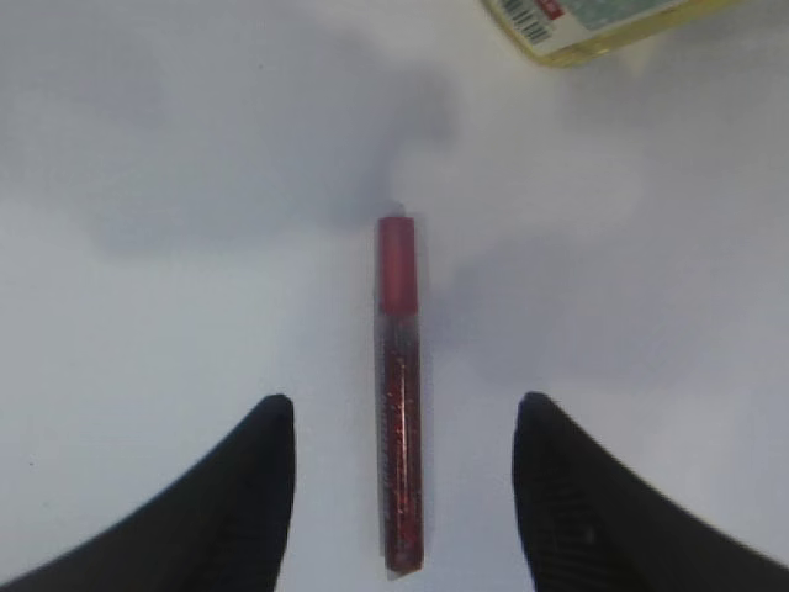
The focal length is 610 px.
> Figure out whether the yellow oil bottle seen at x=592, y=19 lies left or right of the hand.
right
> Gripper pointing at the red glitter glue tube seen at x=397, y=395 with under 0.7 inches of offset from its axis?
No.
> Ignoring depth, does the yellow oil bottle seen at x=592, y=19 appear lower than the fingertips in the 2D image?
No.
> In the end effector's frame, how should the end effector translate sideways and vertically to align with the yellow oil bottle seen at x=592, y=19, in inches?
right 2.1 and up 3.1
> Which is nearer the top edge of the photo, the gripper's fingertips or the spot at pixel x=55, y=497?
The gripper's fingertips.
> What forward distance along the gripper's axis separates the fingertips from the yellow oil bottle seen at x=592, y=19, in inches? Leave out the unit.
3.6
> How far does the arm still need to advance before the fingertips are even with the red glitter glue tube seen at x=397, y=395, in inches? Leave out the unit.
2.9
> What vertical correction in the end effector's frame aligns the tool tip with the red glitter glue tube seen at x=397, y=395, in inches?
down 1.5
